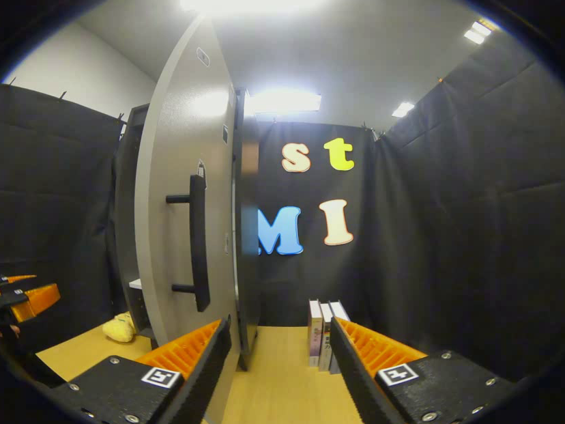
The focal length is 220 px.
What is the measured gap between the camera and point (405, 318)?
0.895ft

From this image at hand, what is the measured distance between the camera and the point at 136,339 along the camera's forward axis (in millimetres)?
202

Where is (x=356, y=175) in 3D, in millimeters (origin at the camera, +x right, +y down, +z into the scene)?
(151, -87, 421)

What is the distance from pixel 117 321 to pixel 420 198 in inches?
19.47

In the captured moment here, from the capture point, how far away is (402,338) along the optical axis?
264 millimetres

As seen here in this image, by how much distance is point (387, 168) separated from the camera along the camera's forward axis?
15.11 inches

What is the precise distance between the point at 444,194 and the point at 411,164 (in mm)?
98

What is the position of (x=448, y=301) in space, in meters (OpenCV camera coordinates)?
(0.227, 0.132, 0.206)

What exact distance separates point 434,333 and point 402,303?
0.09 metres

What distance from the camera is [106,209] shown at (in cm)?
29.4

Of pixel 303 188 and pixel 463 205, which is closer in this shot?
pixel 463 205

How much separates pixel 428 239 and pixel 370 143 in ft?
0.95

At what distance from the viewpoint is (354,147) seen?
0.44 meters

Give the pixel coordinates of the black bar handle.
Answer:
(198, 242)

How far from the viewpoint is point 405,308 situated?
0.28 metres

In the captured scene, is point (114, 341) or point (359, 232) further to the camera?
point (359, 232)

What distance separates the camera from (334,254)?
1.239 feet
